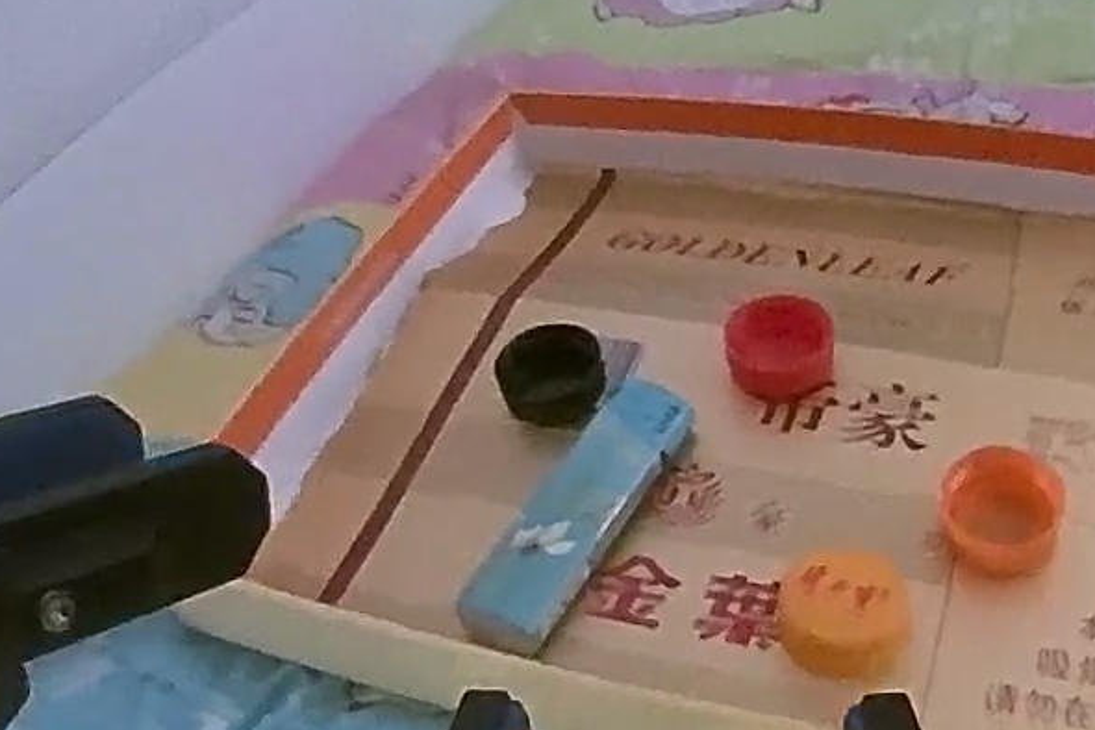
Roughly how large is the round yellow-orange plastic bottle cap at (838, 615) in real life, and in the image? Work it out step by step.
Real span: about 2.9 cm
Endpoints: (777, 615), (910, 615)
Span in pixels = 910 - 777 = 133 px
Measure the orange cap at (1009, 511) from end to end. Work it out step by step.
Real span: about 3.0 cm
Endpoints: (938, 511), (1062, 511)
Span in pixels = 1062 - 938 = 124 px
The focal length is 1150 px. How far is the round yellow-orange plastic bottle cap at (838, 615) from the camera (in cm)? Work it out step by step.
Distance = focal length * real span / span in pixels = 1150 * 2.9 / 133 = 25.1 cm
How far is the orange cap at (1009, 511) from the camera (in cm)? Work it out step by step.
Distance = focal length * real span / span in pixels = 1150 * 3.0 / 124 = 27.8 cm
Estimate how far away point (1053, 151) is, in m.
0.350
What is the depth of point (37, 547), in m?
0.116
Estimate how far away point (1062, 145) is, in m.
0.348
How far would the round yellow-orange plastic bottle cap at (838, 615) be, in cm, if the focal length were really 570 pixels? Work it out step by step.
Distance = focal length * real span / span in pixels = 570 * 2.9 / 133 = 12.4 cm
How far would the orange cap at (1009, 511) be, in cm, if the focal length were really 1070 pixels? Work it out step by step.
Distance = focal length * real span / span in pixels = 1070 * 3.0 / 124 = 25.9 cm
